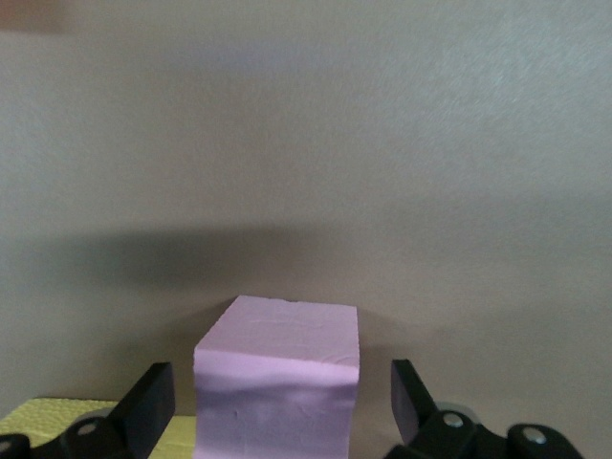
* **fingertip move to the pink block at pixel [278, 403]:** left by 0.0cm, then down by 0.1cm, then back by 2.7cm
